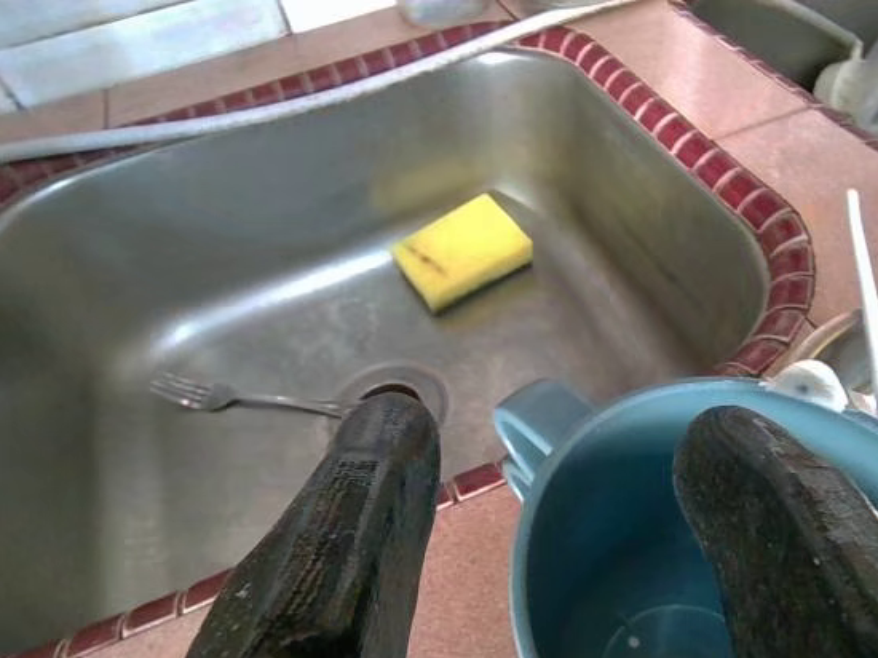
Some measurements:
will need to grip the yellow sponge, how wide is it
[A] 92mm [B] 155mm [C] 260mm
A
